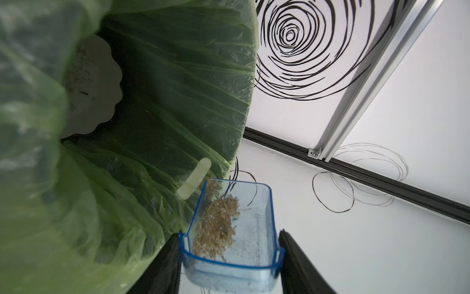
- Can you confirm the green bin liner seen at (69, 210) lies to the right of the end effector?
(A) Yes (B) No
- (B)
